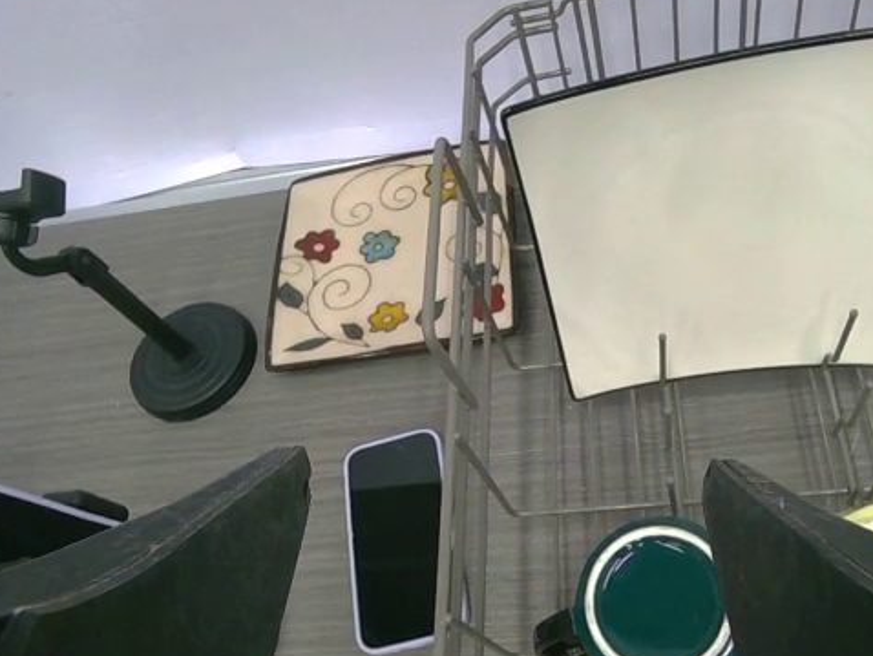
If the flat-lying phone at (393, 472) and the teal mug got mixed up and traded places, where would the flat-lying phone sit relative to the teal mug afterward, right or left? right
If a tool sits on the right side of the teal mug in the camera's view and pushes it sideways, will the teal mug move away from the gripper? no
If the wrist camera were remounted upside down, on which side of the gripper would the flat-lying phone show up in its photos, left or right? right
If the camera faces along -z, as in OpenGL, which would have the larger z coordinate, the teal mug or the flat-lying phone? the teal mug
